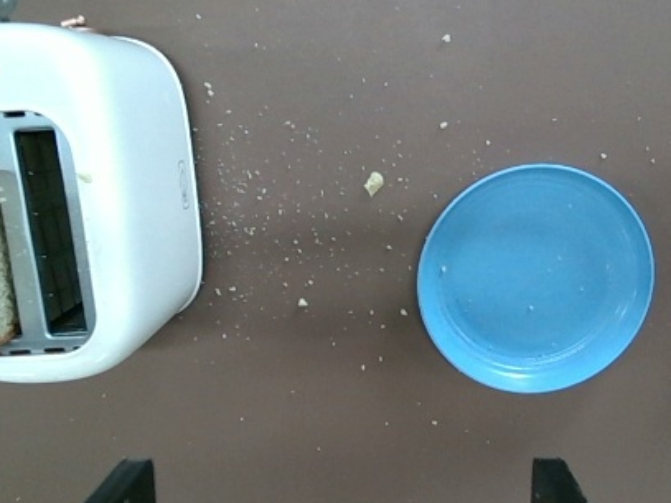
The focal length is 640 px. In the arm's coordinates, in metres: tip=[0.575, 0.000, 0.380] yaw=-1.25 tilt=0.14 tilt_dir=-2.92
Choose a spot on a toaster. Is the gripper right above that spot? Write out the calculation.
Toaster: at (75, 112)
Where the gripper would land: (380, 203)
Gap right in the picture ~ -0.171 m
Gap up in the picture ~ 0.085 m
Picture right, in the arm's axes = (cos(yaw), sin(yaw)) = (cos(-1.25), sin(-1.25)) = (0.315, -0.949)
Picture up, in the arm's axes = (-sin(yaw), cos(yaw)) = (0.949, 0.315)
Move = gap right * picture right + gap up * picture up = -0.171 * (0.315, -0.949) + 0.085 * (0.949, 0.315) = (0.027, 0.189) m
New position = tip + move = (0.575, 0.000) + (0.027, 0.189) = (0.602, 0.189) m
Distance to move = sqrt(0.027**2 + 0.189**2) = 0.191 m
Lined up (within 0.02 m)? 0.191 >= 0.02, so no
